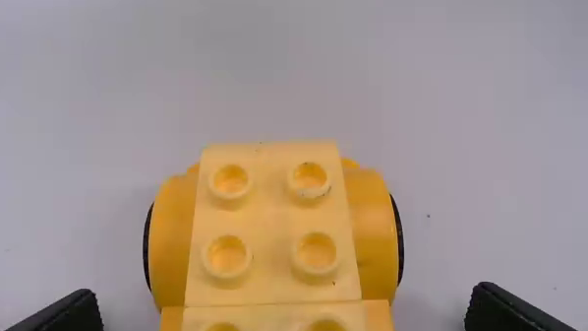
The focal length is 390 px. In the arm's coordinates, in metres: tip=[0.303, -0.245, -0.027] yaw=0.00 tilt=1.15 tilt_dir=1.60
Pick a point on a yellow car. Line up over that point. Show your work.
Yellow car: pixel (273, 223)
Going straight down, the gripper lands at: (283, 307)
Gap right in the image ~ 0.000 m
Gap up in the image ~ 0.006 m
Image right, in the arm's axes = (cos(yaw), sin(yaw)) = (cos(0.00), sin(0.00)) = (1.000, 0.000)
Image up, in the arm's axes = (-sin(yaw), cos(yaw)) = (0.000, 1.000)
Move = gap right * image right + gap up * image up = 0.000 * (1.000, 0.000) + 0.006 * (0.000, 1.000) = (0.000, 0.006) m
Target = tip + move = (0.303, -0.245) + (0.000, 0.006) = (0.303, -0.239) m
Length of the move = sqrt(0.000**2 + 0.006**2) = 0.006 m
Lined up before the move (within 0.02 m)? 0.006 < 0.02, so yes
